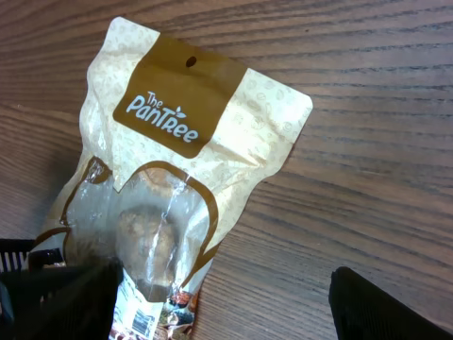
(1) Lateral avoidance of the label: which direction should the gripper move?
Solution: right
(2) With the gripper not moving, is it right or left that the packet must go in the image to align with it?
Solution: right
